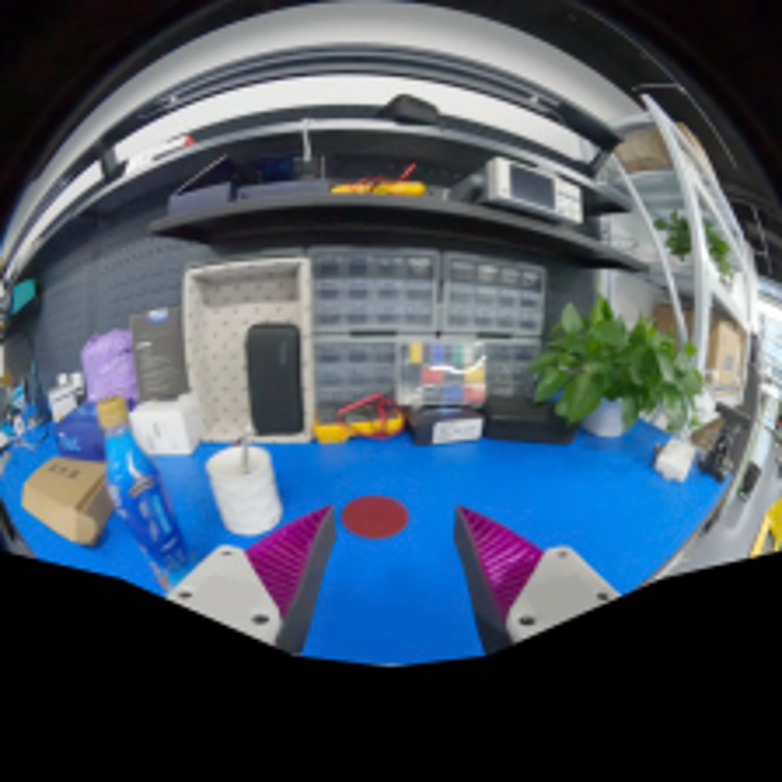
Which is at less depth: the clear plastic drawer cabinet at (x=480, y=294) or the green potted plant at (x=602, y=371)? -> The green potted plant
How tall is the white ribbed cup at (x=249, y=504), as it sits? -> 9.1 cm
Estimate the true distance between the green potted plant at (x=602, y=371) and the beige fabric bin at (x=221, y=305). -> 75.8 cm
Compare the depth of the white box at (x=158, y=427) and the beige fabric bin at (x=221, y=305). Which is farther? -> The beige fabric bin
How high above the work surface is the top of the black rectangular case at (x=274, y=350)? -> 22.3 cm
